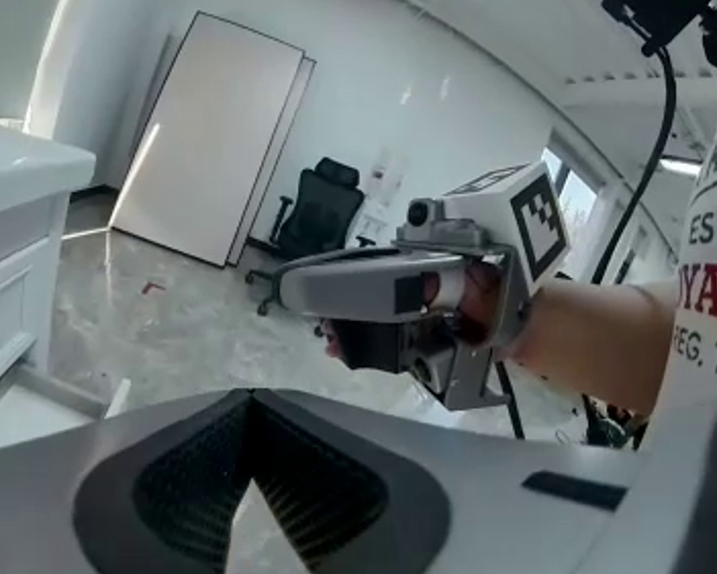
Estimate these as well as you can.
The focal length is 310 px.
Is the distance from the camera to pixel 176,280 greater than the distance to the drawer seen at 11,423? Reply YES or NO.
YES
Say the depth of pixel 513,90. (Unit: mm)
Depth: 3008 mm.
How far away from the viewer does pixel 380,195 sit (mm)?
Approximately 2859 mm.
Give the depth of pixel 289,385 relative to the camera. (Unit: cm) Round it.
Pixel 289,385 sits about 145 cm away.
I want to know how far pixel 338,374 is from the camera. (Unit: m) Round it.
1.77 m.
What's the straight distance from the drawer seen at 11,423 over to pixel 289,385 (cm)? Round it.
Looks like 118 cm.
